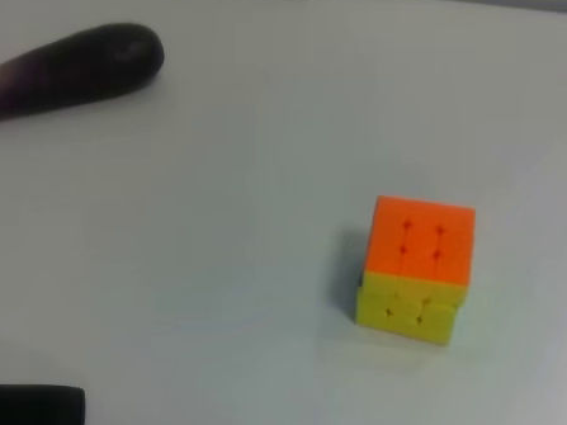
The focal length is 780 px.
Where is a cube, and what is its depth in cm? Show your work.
Location: (416, 279)
Endpoints: (404, 334), (431, 203)
Size in pixels = √((431 - 404)² + (334 - 203)²) = 134 px
True size ≈ 7.1 cm
Depth = focal length × true size / size in pixels = 780 × 7.1 / 134 = 41.3 cm
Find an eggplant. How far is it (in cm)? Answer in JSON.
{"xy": [100, 64], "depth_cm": 50.5}
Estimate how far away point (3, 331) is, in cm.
43.1
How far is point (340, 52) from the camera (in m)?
0.558
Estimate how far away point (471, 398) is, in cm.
40.3
